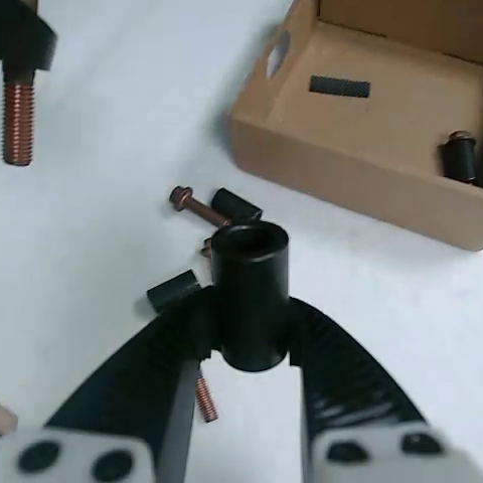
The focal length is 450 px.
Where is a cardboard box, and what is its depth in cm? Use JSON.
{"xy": [475, 65], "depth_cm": 38.8}
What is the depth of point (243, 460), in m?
0.269
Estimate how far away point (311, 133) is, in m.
0.362
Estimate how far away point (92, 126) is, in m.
0.372
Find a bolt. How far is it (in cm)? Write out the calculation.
Position in the image: (16, 77)
Edges: (19, 65), (19, 165)
Span in the image = 165 - 65 = 100 px
Physical span ~ 3.3 cm
Distance = focal length * physical span / span in the image = 450 * 3.3 / 100 = 14.8 cm
